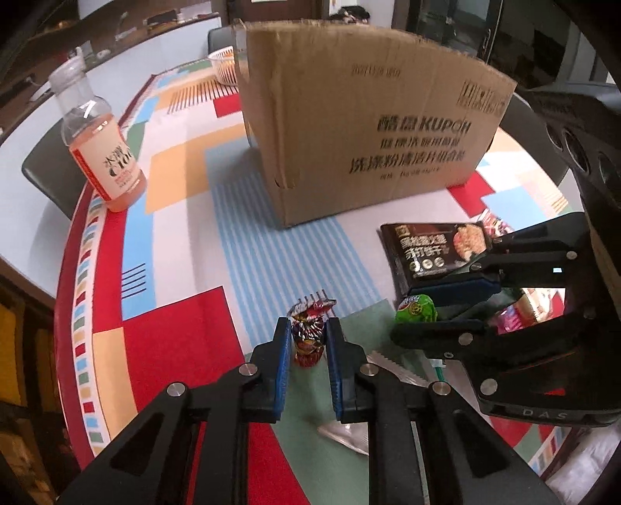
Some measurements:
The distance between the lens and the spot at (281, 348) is 0.094 m.
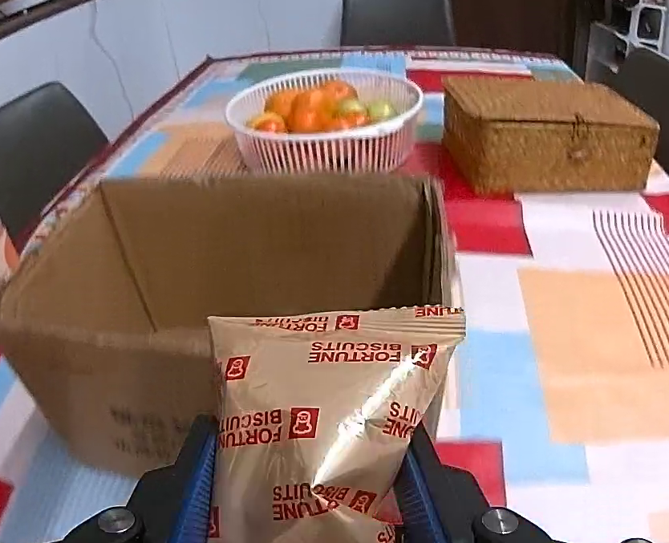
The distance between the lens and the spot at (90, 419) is 0.244 m.
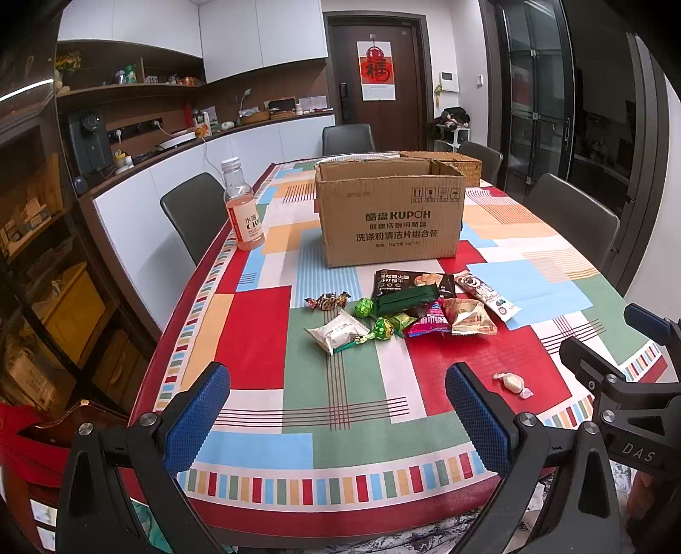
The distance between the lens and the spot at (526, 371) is 0.245 m.
